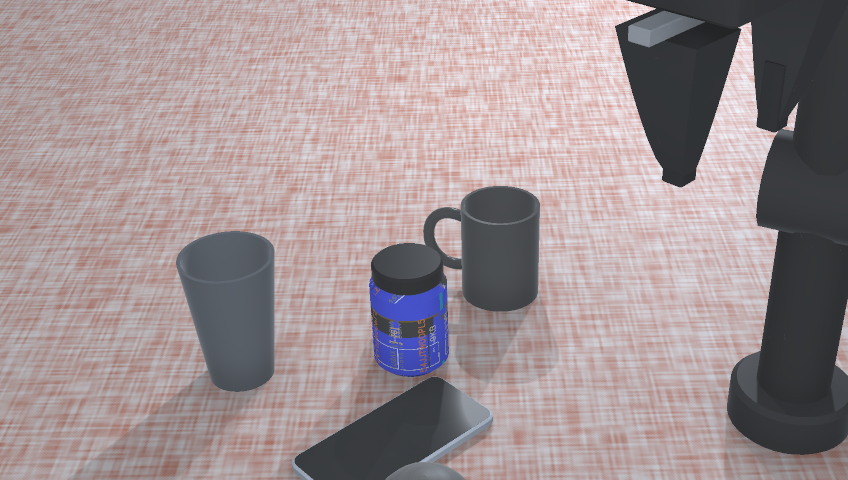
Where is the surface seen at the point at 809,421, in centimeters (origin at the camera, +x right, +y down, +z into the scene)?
(27.1, 12.7, 80.1)

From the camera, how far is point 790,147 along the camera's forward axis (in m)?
0.738

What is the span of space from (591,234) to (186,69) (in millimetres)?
638

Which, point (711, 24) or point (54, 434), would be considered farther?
point (54, 434)

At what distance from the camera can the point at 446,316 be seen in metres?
0.901

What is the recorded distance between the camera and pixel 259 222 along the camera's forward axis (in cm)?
112.9

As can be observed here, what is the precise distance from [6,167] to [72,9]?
50.4 centimetres

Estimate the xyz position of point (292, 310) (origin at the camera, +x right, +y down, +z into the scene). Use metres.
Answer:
(-0.115, 0.062, 0.997)

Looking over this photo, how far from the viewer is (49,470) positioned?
833 mm

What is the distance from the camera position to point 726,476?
0.804m

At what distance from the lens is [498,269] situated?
962mm

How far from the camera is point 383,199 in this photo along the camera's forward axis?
1160mm

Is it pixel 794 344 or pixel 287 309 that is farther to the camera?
pixel 287 309

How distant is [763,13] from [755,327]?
60.9cm

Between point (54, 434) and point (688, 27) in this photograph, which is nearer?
point (688, 27)

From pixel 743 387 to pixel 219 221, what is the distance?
0.545m

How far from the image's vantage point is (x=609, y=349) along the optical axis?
0.934 metres
